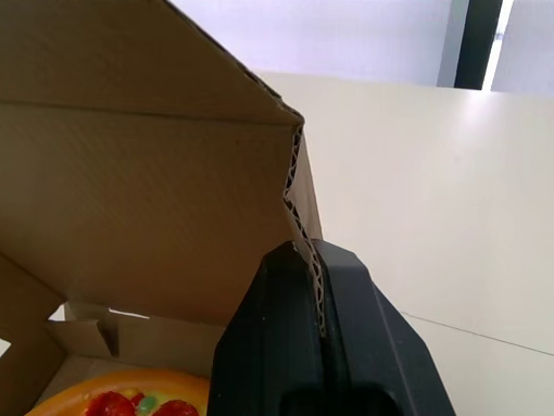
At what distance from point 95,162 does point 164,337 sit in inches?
6.16

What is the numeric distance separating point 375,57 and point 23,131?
823mm

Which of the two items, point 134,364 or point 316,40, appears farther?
point 316,40

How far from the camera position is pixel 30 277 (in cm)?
24.3

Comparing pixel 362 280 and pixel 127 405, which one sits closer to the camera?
pixel 362 280

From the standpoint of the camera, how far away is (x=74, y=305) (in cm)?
26.1

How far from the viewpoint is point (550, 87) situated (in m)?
0.777

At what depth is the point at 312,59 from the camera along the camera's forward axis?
2.933 ft

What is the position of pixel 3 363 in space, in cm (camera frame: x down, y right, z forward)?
(8.9, -15.6, 23.8)

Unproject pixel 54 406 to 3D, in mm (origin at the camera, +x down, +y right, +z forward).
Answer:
(108, -121, 226)

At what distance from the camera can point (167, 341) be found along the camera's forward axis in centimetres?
25.0

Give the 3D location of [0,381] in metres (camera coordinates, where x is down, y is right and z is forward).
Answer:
(0.099, -0.157, 0.236)

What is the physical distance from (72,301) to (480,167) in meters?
0.393

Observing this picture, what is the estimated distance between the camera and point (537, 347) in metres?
0.273

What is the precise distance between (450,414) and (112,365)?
258 mm

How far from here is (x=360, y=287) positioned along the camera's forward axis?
71 mm

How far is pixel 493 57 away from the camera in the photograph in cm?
77.4

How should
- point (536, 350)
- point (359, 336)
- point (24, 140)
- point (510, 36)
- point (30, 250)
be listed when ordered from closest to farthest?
point (359, 336), point (24, 140), point (30, 250), point (536, 350), point (510, 36)

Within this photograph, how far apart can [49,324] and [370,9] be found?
0.766 metres

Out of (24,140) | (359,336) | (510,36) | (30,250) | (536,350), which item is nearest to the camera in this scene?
(359,336)

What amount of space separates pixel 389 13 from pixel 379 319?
0.838 m

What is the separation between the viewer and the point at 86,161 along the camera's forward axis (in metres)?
0.122

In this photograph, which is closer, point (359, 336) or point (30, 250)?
point (359, 336)
